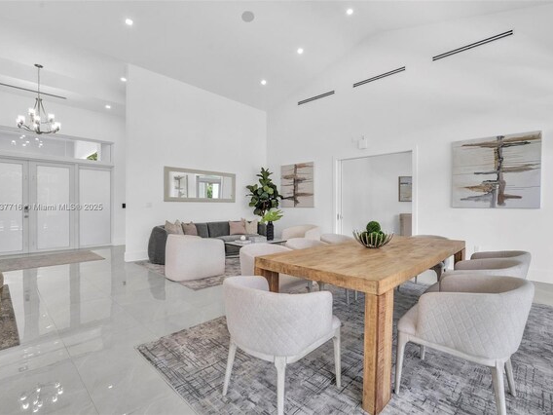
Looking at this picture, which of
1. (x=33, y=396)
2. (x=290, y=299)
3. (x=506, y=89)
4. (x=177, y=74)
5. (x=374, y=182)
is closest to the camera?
(x=290, y=299)

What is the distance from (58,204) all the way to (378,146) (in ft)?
24.6

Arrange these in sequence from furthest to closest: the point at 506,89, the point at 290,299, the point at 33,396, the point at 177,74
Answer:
the point at 177,74, the point at 506,89, the point at 33,396, the point at 290,299

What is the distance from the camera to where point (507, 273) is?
1715 millimetres

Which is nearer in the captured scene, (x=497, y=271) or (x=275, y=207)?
(x=497, y=271)

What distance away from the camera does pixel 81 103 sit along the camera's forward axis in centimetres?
653

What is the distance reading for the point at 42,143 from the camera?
6.57 metres

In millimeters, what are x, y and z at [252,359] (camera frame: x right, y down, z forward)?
(-165, 1088, 1921)

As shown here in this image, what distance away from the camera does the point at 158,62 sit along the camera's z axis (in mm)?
5288

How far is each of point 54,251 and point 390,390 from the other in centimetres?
765

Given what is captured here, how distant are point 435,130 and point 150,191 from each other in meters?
5.50

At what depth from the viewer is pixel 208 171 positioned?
6.45 meters

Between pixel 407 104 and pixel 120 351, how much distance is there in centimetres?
541

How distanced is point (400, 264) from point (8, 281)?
16.9 ft

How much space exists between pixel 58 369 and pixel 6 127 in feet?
21.1

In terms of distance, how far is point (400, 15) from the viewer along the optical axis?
444 cm

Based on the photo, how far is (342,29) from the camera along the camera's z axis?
4982mm

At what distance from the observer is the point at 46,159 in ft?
21.4

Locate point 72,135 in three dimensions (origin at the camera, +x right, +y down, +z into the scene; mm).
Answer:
(-4915, -1734, 6730)

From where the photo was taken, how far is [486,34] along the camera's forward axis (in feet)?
13.0

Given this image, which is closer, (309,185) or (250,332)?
(250,332)

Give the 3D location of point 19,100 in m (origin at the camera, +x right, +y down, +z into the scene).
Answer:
(-5.47, -2.29, 6.01)
